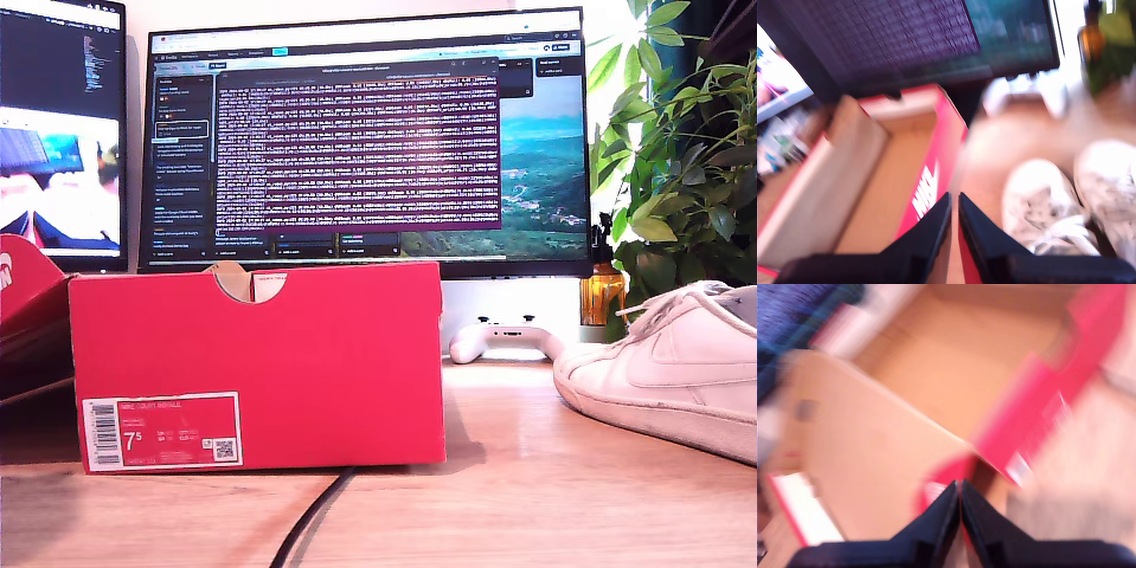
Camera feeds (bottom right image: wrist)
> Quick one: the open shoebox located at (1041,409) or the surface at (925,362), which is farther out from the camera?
surface at (925,362)
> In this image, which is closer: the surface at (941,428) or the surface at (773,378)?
surface at (941,428)
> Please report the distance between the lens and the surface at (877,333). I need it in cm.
45.6
